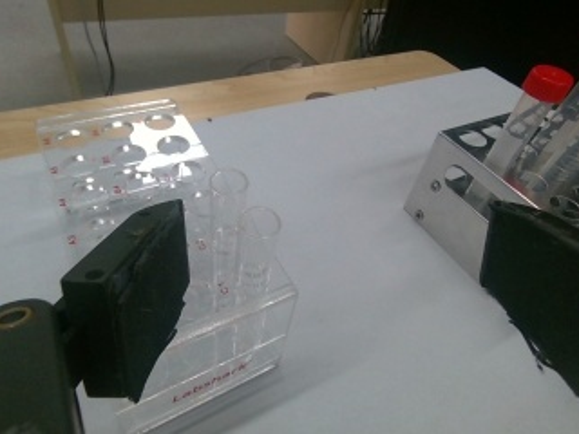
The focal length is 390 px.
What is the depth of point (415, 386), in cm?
21.5
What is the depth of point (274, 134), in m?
0.359
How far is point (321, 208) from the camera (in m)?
0.302
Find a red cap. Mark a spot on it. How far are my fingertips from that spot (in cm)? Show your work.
Where the fingertips would meet: at (328, 243), depth ≈ 11.4 cm
Red cap: at (549, 80), depth ≈ 19.9 cm
Ahead = object depth − fingertip depth = 19.9 − 11.4 = 8.5 cm
Right of the fingertips ≈ 12.0 cm
Down from the fingertips ≈ -7.7 cm
Total distance = √(ahead² + right² + down²) = √(8.5² + 12.0² + (-7.7)²) = 16.6 cm
